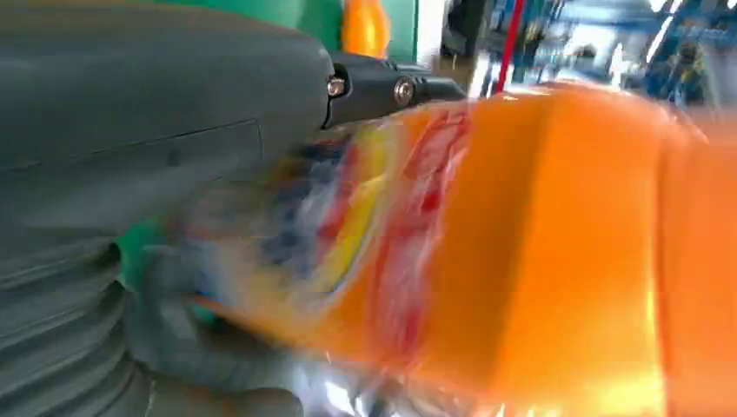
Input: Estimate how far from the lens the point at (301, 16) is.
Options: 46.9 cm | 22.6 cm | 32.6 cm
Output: 46.9 cm
